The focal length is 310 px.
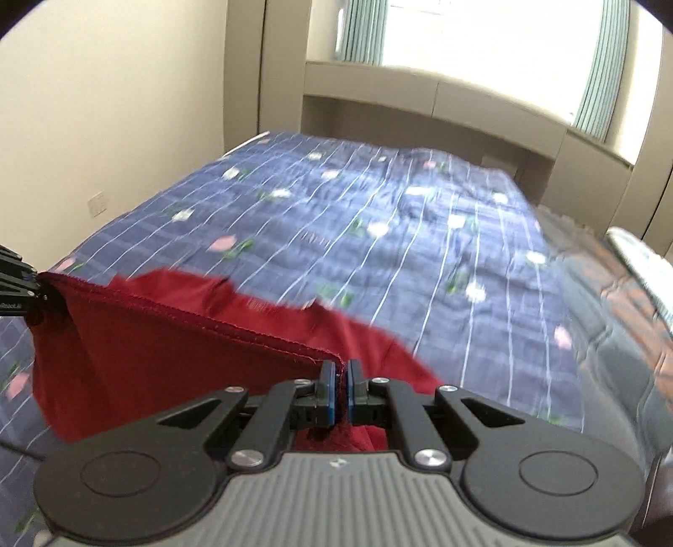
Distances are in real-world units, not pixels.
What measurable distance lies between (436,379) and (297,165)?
28.38 inches

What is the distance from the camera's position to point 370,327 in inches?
14.86

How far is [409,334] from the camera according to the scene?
0.40 m

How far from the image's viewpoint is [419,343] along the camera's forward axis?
38.9cm

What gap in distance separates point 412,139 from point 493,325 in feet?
5.54

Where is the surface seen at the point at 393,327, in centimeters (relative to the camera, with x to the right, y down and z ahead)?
(7.1, 4.6, 40.6)

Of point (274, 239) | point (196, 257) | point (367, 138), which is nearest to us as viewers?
point (196, 257)

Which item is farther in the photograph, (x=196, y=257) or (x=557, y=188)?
(x=557, y=188)

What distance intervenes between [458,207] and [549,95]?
169.3cm

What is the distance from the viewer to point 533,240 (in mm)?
631

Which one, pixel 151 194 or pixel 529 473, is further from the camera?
pixel 151 194

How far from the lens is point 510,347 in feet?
1.29

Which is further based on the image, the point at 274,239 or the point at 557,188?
the point at 557,188

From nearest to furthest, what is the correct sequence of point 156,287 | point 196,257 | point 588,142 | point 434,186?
point 156,287, point 196,257, point 434,186, point 588,142

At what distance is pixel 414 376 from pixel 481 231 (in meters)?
0.45

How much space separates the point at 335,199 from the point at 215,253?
12.65 inches

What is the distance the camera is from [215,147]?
5.546 feet

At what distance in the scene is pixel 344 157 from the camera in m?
0.93

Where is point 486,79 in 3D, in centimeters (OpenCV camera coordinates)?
(96.1, -139.8, 152.2)

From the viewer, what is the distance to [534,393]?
33.7 cm

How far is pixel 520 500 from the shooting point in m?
0.04

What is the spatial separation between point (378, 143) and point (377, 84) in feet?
1.88

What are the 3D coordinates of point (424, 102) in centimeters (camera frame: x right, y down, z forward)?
(40.6, -91.6, 125.8)
